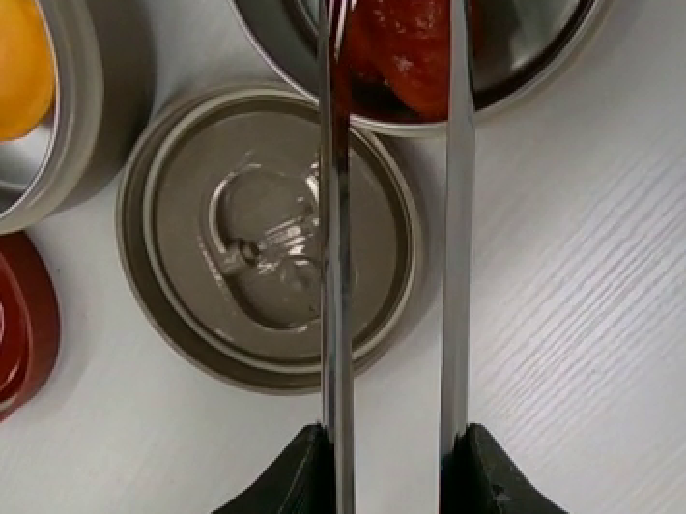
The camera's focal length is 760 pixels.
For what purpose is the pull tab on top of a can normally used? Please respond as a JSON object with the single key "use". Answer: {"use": "opening the can"}
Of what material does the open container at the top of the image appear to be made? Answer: Shiny metal
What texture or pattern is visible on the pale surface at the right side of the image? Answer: Fine, grain-like diagonal lines
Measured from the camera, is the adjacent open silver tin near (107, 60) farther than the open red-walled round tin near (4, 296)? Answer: no
